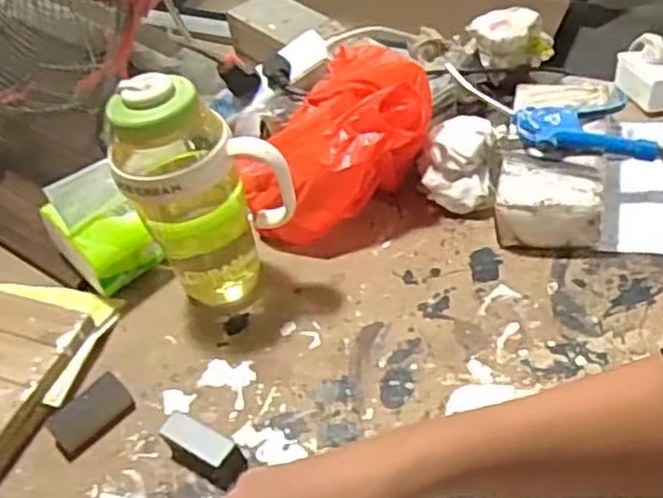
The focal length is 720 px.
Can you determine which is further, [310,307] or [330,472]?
[310,307]

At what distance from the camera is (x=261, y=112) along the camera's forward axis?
804mm

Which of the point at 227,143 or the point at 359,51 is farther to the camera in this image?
the point at 359,51

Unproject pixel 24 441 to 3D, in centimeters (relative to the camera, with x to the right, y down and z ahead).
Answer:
(-25.9, 16.3, 63.7)

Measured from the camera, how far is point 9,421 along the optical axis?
62.5 centimetres

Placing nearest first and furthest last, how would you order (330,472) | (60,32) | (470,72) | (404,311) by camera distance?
(330,472), (404,311), (470,72), (60,32)

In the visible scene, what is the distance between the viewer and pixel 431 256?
708 millimetres

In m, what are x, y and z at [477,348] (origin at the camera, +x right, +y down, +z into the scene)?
(0.128, 0.087, 0.624)

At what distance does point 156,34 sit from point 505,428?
2.572 feet

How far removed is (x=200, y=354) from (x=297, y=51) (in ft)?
1.17

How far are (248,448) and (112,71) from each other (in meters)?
0.39

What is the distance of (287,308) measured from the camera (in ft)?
2.30

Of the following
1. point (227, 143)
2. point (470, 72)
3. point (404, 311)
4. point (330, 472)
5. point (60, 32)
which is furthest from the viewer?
point (60, 32)

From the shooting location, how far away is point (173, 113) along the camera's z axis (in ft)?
1.90

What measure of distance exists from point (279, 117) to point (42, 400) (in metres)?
0.36

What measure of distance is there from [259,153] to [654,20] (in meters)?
1.73

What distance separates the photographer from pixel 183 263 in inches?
27.45

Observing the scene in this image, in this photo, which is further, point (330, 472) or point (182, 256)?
point (182, 256)

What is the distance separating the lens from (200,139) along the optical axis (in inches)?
24.17

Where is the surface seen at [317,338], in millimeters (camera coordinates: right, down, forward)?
(-12, 82, 671)

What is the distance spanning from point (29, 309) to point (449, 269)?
396 mm

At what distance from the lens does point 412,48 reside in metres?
0.85

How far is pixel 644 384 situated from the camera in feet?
1.19
